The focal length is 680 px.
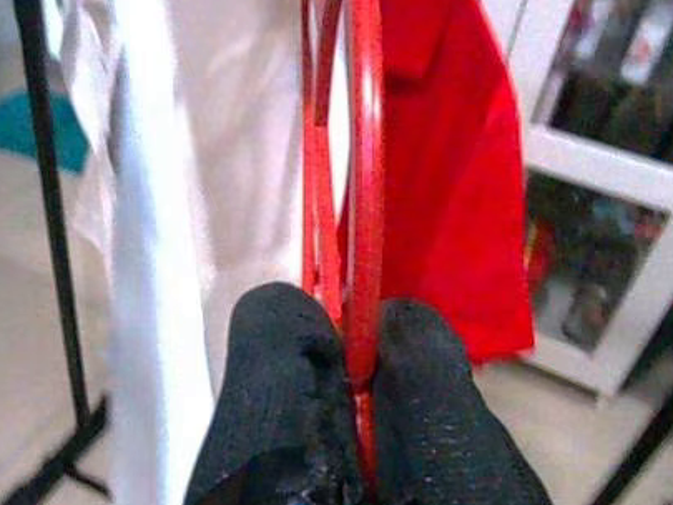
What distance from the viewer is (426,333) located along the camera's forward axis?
84mm

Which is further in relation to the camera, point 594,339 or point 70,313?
point 594,339

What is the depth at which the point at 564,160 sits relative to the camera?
104.7 centimetres

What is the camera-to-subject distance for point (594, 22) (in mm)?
988

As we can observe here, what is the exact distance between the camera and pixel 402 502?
6.2 cm

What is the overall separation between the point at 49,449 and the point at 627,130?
0.982 meters

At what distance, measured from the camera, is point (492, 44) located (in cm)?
37.5

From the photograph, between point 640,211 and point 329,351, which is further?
point 640,211

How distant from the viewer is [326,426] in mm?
65

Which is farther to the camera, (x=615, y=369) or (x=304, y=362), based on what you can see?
(x=615, y=369)

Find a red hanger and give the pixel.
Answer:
(363,115)

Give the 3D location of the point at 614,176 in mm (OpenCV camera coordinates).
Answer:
(408, -111, 1026)

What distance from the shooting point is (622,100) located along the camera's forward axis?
3.285 feet

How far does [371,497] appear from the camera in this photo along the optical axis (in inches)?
2.60

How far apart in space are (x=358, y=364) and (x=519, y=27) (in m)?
0.990

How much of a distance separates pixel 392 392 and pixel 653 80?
1037 millimetres

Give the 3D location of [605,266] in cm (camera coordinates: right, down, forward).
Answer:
(45.0, 2.5, 116.5)

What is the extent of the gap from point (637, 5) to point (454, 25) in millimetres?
680
